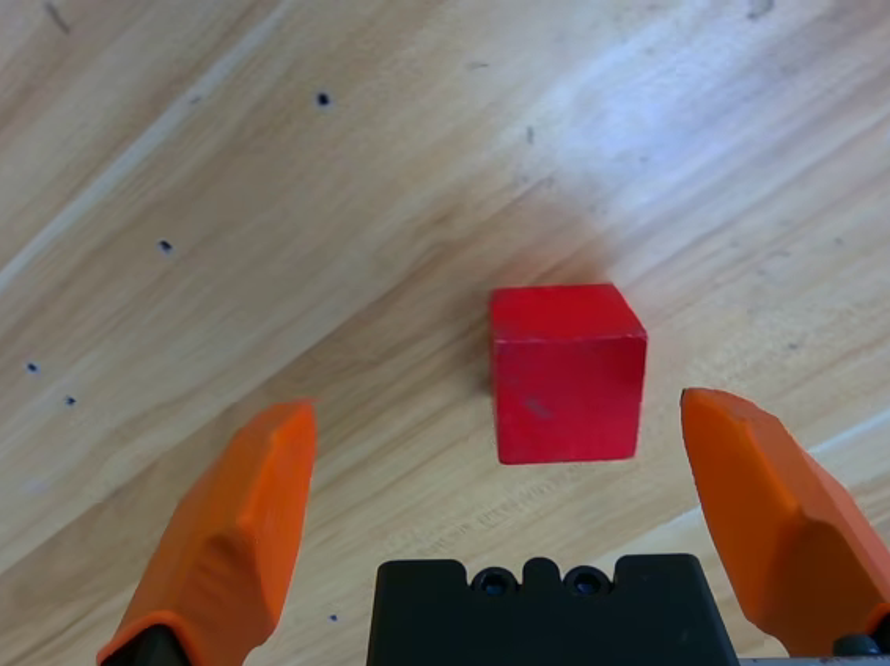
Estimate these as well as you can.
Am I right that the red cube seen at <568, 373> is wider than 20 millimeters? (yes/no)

yes

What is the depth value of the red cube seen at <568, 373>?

about 6.5 inches

